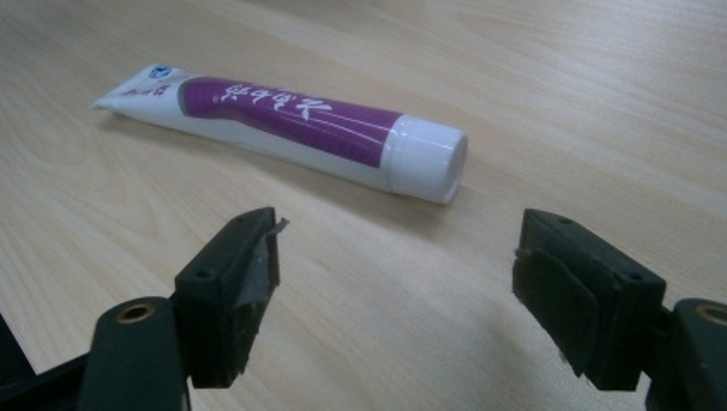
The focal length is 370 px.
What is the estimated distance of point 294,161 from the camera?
160mm

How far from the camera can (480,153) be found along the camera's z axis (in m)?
0.162

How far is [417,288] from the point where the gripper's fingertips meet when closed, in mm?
34

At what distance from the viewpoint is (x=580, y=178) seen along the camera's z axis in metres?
0.149

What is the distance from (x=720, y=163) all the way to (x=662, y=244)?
4.6 centimetres

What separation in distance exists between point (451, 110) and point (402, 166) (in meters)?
0.066

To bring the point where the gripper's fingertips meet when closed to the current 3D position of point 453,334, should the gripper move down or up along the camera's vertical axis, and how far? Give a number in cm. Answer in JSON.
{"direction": "down", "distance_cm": 3.7}

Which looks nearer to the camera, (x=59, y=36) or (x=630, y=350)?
(x=630, y=350)

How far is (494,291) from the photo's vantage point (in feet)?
0.426

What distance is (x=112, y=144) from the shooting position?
0.201 meters

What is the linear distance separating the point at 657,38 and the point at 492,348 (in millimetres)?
176

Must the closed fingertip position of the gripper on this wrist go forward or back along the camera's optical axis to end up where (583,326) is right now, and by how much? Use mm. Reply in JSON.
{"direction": "back", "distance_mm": 43}

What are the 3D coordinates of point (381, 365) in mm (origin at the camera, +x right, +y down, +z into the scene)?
(6, 53, 122)

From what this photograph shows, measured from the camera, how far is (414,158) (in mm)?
126

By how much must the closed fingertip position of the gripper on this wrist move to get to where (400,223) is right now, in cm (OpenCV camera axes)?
(0.6, 0.1, 3.7)

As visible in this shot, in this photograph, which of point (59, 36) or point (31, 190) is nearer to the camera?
point (31, 190)

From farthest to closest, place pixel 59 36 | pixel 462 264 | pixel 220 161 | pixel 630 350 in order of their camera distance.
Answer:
pixel 59 36 > pixel 220 161 > pixel 462 264 > pixel 630 350

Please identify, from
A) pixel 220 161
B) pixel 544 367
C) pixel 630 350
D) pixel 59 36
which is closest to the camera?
pixel 630 350

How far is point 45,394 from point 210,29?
245 millimetres

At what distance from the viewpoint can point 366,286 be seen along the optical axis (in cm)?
13.8

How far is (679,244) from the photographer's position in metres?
0.130

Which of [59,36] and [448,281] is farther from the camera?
[59,36]

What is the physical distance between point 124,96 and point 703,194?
0.261 metres

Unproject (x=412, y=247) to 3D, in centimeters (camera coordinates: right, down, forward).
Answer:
(1.9, 1.6, 14.3)

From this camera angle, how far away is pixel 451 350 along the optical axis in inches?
4.80

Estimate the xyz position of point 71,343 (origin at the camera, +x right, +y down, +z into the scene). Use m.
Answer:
(-0.113, 0.054, 0.143)
